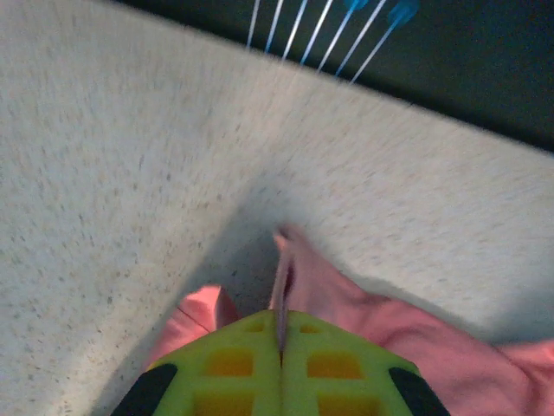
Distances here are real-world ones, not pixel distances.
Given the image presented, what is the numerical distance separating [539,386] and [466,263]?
0.115 meters

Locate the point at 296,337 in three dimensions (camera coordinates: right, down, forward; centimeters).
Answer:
(0.4, 2.9, 7.4)

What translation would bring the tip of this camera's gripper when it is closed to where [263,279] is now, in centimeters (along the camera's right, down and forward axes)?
(-1.2, 2.5, 18.6)

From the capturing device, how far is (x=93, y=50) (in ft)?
0.946

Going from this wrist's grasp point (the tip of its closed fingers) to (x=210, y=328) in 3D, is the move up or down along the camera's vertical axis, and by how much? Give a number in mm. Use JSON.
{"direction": "down", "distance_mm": 51}

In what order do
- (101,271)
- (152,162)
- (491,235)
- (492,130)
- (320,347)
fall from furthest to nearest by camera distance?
(492,130) > (491,235) > (152,162) > (101,271) > (320,347)

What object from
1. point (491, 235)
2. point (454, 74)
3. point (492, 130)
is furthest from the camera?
point (492, 130)

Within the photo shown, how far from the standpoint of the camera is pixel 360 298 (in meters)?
0.289

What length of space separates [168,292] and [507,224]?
33.4 cm

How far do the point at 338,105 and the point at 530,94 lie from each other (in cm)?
17.5

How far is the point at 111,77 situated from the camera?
28.7 cm

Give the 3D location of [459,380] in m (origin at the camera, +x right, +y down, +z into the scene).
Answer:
(0.154, 0.147, 0.282)

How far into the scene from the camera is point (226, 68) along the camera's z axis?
311 millimetres

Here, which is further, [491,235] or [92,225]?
[491,235]

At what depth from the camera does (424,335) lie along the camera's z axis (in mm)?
290

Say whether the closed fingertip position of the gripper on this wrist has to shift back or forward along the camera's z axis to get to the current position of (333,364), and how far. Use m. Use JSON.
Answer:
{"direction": "back", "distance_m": 0.022}

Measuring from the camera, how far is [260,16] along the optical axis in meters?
0.290

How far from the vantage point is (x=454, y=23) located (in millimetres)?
257

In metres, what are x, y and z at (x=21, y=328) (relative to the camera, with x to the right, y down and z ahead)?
(-0.182, 0.086, 0.238)

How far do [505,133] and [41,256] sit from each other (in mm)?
459

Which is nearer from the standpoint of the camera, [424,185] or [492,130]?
[424,185]

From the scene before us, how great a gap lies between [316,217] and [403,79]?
0.162m

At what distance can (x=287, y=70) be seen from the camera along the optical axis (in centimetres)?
32.3

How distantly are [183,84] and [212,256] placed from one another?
0.155 m

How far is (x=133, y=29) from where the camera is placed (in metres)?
0.300

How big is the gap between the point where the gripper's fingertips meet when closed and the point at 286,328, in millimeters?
16

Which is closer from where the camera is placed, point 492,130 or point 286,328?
point 286,328
